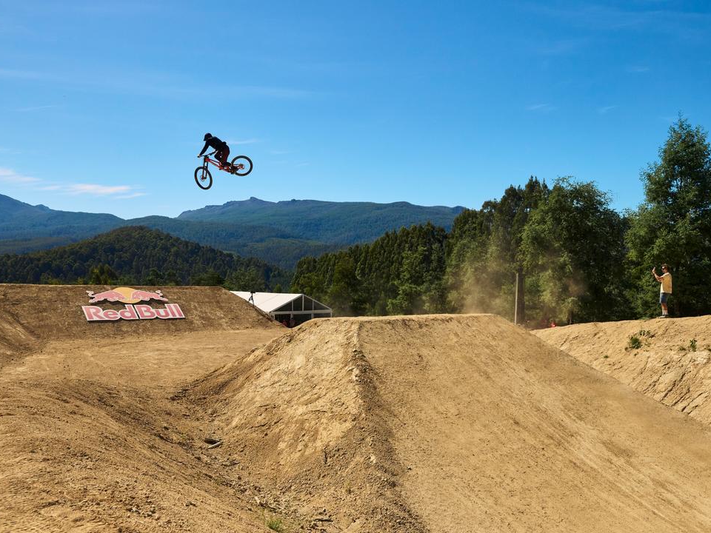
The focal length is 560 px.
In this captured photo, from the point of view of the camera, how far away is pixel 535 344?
17.3 m

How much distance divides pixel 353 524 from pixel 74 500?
13.9 feet

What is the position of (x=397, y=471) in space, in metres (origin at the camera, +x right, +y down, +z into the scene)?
(0.78, 3.82, 10.36)

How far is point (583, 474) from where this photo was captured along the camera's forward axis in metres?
11.7

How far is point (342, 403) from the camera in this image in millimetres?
12371

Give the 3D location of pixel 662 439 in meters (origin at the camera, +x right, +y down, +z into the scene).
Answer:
(7.92, 4.46, 14.14)

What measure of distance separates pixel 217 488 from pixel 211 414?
5.40 meters

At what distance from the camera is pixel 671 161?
109 ft

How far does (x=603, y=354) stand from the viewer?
70.8ft

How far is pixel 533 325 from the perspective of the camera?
47704mm

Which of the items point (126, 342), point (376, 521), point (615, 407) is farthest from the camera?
point (126, 342)

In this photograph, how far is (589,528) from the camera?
9976 millimetres

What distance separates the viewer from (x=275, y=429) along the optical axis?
1300cm

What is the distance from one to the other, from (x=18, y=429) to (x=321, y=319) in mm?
9227

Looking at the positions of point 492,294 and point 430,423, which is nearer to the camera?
point 430,423

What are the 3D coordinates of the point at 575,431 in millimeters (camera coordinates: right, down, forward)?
(5386, 4042, 13499)

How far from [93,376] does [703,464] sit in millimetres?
18105

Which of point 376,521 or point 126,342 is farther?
point 126,342

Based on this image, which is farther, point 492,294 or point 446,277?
point 446,277

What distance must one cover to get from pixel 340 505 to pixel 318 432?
2328 mm

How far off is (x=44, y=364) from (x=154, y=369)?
4.39m

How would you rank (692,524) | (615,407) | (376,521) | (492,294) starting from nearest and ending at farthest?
(376,521) → (692,524) → (615,407) → (492,294)

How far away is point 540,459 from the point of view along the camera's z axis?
1188 centimetres
